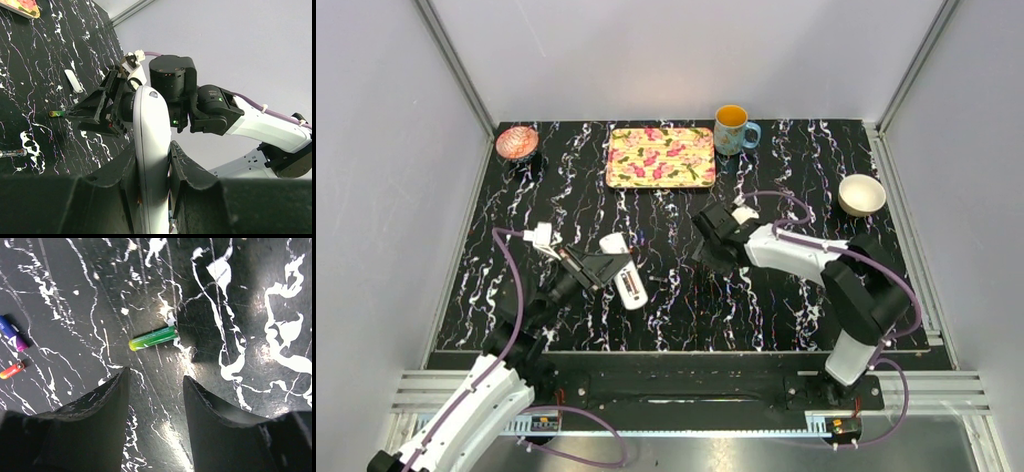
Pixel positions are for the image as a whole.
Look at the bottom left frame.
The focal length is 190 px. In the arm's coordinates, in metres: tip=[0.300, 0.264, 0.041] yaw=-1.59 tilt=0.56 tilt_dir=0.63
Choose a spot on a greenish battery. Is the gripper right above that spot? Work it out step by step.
Greenish battery: pixel (153, 337)
Where the gripper would land: (166, 366)
Offset right in the picture ≈ -0.009 m
Offset up in the picture ≈ 0.029 m
Picture right, in the arm's axes = (cos(yaw), sin(yaw)) = (cos(-1.59), sin(-1.59)) = (-0.019, -1.000)
Picture up, in the arm's axes = (-sin(yaw), cos(yaw)) = (1.000, -0.019)
Move = offset right × picture right + offset up × picture up = -0.009 × (-0.019, -1.000) + 0.029 × (1.000, -0.019) = (0.029, 0.008) m
New position = tip + move = (0.300, 0.264) + (0.029, 0.008) = (0.329, 0.272) m
Distance to move = √(0.029² + 0.008²) = 0.030 m
Lined up (within 0.02 m)? 0.030 ≥ 0.02, so no
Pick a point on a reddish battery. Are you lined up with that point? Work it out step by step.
Reddish battery: pixel (11, 370)
Where the gripper would land: (166, 366)
Offset right in the picture ≈ -0.199 m
Offset up in the picture ≈ -0.033 m
Picture right, in the arm's axes = (cos(yaw), sin(yaw)) = (cos(-1.59), sin(-1.59)) = (-0.019, -1.000)
Picture up, in the arm's axes = (-sin(yaw), cos(yaw)) = (1.000, -0.019)
Move = offset right × picture right + offset up × picture up = -0.199 × (-0.019, -1.000) + (-0.033) × (1.000, -0.019) = (-0.029, 0.200) m
New position = tip + move = (0.300, 0.264) + (-0.029, 0.200) = (0.271, 0.464) m
Distance to move = √((-0.029)² + 0.200²) = 0.202 m
Lined up (within 0.02 m)? 0.202 ≥ 0.02, so no
